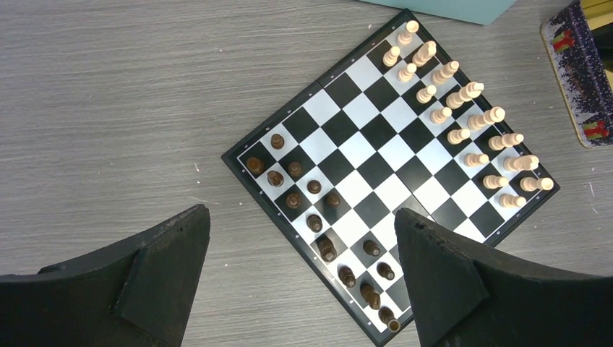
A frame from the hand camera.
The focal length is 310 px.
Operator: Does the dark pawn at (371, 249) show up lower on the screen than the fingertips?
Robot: Yes.
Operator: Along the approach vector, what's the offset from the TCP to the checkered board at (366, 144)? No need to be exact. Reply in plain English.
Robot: 18 cm or so.
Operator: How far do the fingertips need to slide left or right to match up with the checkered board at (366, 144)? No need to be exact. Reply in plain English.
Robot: Estimate: 7 cm to the right.
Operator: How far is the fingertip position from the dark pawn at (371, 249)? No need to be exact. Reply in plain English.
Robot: 21 cm from the fingertips.
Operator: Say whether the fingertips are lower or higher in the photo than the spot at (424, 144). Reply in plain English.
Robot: In the photo, the fingertips appear lower than the spot at (424, 144).
